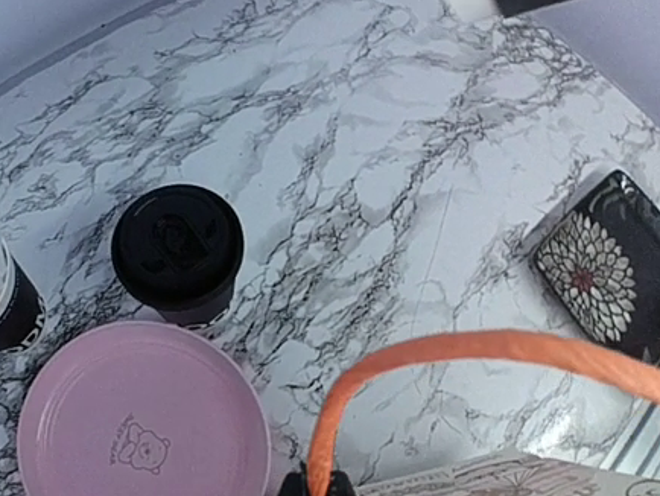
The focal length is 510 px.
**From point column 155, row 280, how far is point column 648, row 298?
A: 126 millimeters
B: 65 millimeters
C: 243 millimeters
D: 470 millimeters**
D

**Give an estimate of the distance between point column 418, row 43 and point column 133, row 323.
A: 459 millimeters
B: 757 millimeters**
A

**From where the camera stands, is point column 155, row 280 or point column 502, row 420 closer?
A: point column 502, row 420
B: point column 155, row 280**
B

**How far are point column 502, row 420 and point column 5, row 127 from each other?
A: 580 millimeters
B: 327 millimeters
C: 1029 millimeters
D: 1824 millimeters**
A

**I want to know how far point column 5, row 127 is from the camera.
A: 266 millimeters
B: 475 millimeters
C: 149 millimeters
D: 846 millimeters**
B

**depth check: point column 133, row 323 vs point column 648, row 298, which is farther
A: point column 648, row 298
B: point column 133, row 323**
A

